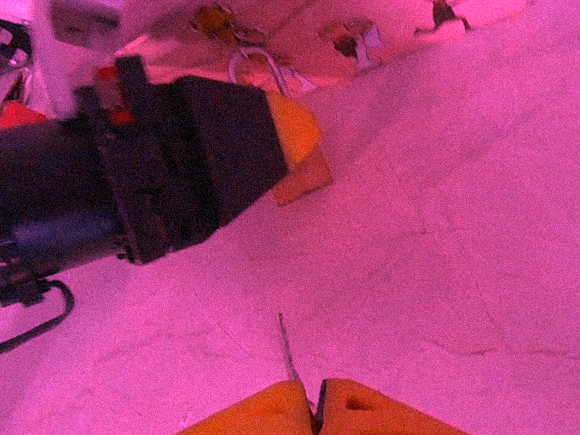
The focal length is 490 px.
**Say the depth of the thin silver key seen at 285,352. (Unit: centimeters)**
Around 23.1 centimeters.

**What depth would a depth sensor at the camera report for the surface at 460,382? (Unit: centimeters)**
About 18.0 centimeters.

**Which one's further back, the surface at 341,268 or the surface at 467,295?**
The more distant is the surface at 341,268.

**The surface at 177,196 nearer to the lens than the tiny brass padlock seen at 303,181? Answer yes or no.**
Yes.

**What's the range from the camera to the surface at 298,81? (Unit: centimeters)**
I'd estimate 25.7 centimeters.

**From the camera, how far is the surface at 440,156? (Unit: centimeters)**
Depth: 21.1 centimeters.

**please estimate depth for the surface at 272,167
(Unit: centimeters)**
That's 19.8 centimeters.

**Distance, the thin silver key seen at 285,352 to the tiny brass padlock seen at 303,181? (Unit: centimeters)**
roughly 8.2 centimeters

